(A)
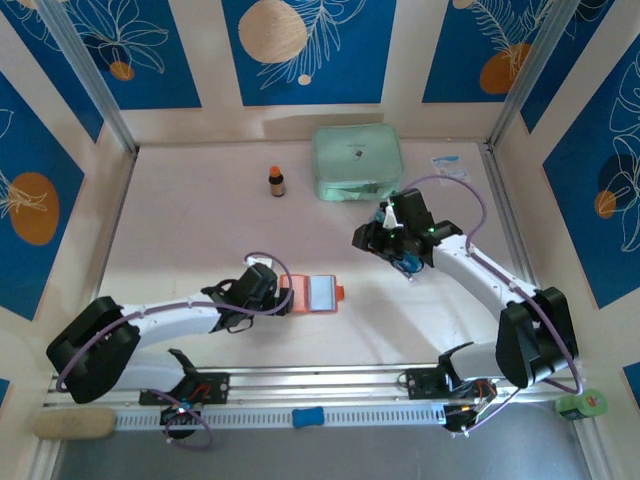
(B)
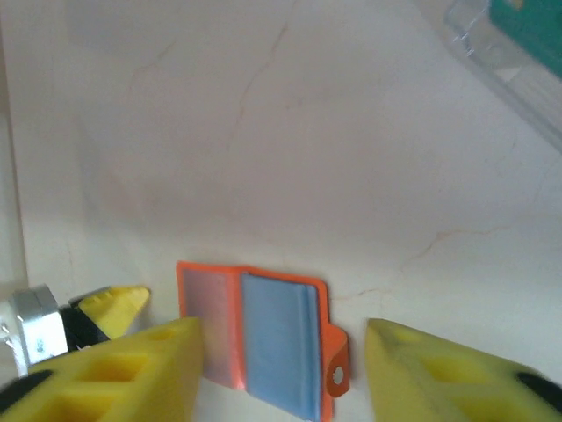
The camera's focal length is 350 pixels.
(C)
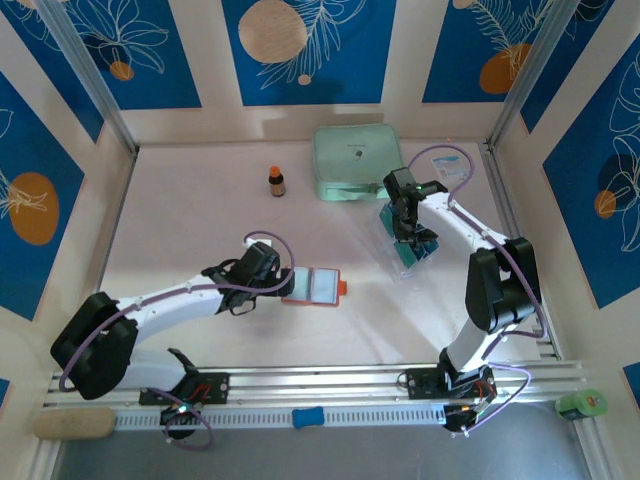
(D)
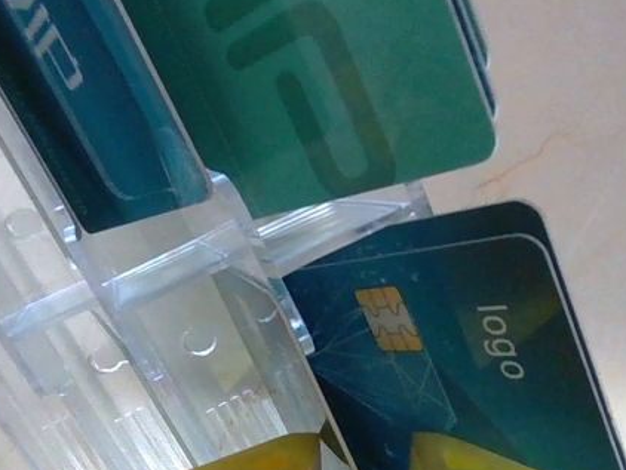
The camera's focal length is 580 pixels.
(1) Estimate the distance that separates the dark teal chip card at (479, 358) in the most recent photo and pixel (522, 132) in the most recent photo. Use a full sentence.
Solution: The straight-line distance between the dark teal chip card at (479, 358) in the most recent photo and pixel (522, 132) in the most recent photo is 122 millimetres.
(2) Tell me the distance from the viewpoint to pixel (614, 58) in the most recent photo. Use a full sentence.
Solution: The depth of pixel (614, 58) in the most recent photo is 182 millimetres.
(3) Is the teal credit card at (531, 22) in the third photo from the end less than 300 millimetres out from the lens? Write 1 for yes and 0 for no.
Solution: 1
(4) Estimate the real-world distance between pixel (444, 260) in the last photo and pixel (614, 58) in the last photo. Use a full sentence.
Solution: The distance separating pixel (444, 260) in the last photo and pixel (614, 58) in the last photo is roughly 147 millimetres.
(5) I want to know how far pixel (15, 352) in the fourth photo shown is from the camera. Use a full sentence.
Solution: Seen from the camera, pixel (15, 352) in the fourth photo shown lies at a depth of 163 millimetres.
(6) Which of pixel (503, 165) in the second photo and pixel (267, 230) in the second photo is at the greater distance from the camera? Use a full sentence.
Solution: Measured from the camera, the farther of pixel (503, 165) in the second photo and pixel (267, 230) in the second photo is pixel (267, 230) in the second photo.
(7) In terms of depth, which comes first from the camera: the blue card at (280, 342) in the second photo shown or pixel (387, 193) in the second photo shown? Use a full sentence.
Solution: Of the blue card at (280, 342) in the second photo shown and pixel (387, 193) in the second photo shown, the one in front from the camera's view is pixel (387, 193) in the second photo shown.
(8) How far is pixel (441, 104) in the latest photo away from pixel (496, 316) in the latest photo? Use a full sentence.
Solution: Going straight from pixel (441, 104) in the latest photo to pixel (496, 316) in the latest photo covers 28 millimetres.
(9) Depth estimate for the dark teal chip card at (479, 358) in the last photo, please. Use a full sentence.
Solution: The distance from the camera to the dark teal chip card at (479, 358) in the last photo is 78 millimetres.
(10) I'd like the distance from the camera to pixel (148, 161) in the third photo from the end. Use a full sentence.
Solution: The z-distance from the camera to pixel (148, 161) in the third photo from the end is 343 millimetres.
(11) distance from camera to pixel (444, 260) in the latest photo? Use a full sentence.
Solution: Looking through the camera, pixel (444, 260) in the latest photo is about 75 millimetres away.
